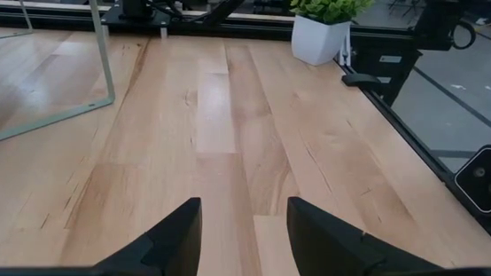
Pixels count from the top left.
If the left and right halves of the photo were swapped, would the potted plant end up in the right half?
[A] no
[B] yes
A
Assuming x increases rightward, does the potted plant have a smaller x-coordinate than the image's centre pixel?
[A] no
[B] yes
A
